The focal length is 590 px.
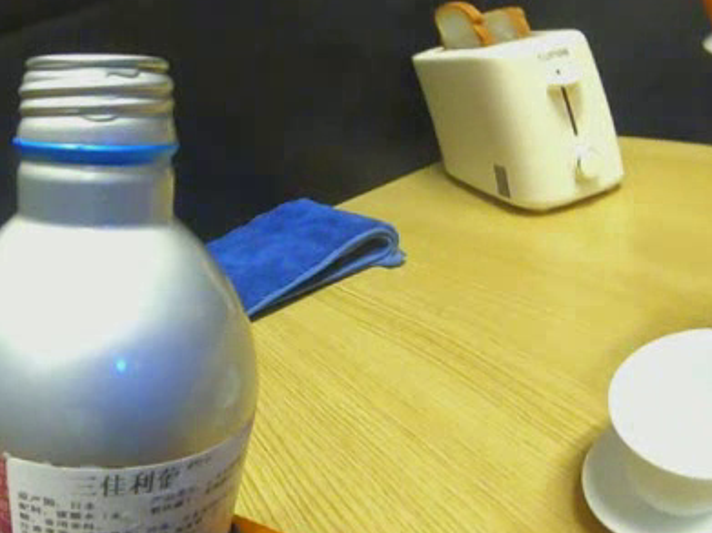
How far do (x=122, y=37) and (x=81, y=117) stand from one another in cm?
52.3

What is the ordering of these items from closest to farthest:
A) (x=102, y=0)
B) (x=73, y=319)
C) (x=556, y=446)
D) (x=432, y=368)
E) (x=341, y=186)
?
(x=73, y=319)
(x=556, y=446)
(x=432, y=368)
(x=102, y=0)
(x=341, y=186)

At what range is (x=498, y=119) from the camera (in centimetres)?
56.0

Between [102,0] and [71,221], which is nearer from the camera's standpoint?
[71,221]

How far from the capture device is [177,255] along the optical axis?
3.68 inches

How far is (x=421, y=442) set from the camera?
294mm

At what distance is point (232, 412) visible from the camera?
0.095 meters

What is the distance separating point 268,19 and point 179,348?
605 mm

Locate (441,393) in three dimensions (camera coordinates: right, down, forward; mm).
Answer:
(54, 80, 333)

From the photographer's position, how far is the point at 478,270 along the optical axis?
0.479m

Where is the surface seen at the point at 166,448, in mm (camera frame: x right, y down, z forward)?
(-28, 32, 83)

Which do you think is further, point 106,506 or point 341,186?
point 341,186

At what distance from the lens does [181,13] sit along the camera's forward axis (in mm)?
531

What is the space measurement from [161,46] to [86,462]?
21.96 inches

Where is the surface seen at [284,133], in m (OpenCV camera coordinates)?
(-0.073, -0.169, 0.649)

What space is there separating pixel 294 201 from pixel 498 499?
503mm

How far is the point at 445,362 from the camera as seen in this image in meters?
0.362

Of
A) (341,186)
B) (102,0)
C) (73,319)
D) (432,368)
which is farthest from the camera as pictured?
(341,186)

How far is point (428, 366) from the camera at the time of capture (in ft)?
1.189

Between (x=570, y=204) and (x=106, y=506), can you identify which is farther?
(x=570, y=204)

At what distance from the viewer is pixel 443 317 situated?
0.418 m

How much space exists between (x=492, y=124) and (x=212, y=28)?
30.7 cm

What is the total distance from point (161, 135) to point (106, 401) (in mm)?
49
